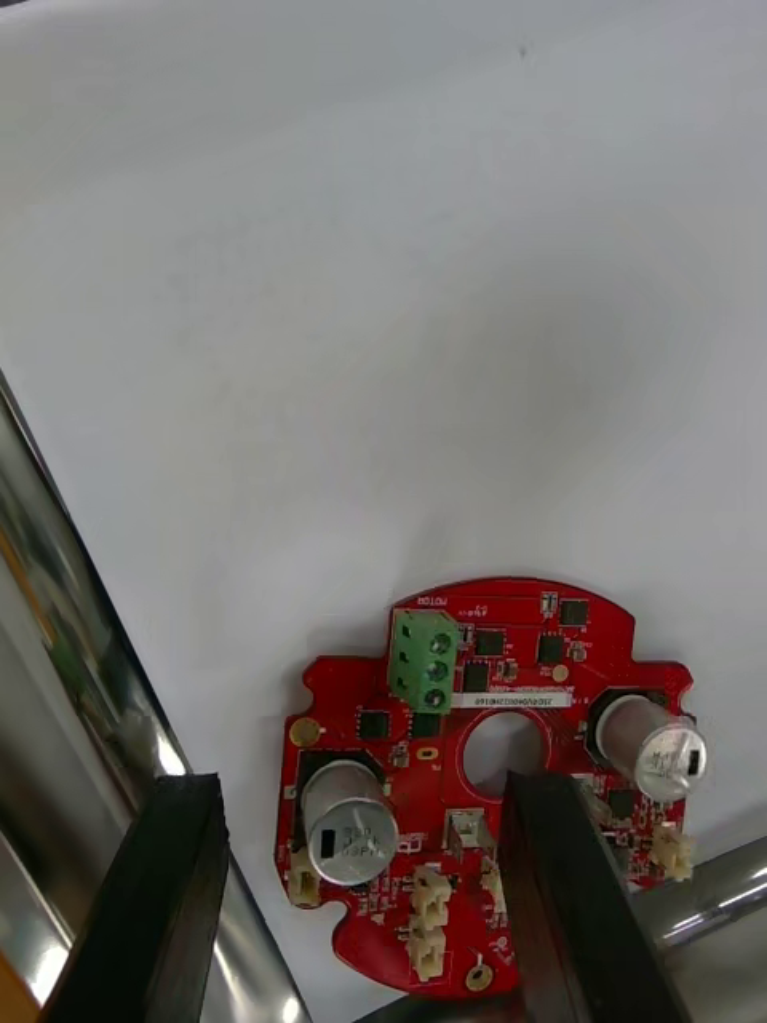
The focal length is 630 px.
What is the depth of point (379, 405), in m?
0.12
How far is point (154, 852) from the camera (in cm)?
8.5
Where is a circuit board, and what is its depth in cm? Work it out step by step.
Location: (555, 659)
Edges: (469, 997), (494, 579)
Apparent size = sqrt((494 - 469)^2 + (997 - 579)^2) = 419 px
Actual size ≈ 9.1 cm
Distance = focal length * actual size / apparent size = 630 * 9.1 / 419 = 13.7 cm
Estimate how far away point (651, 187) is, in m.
0.12
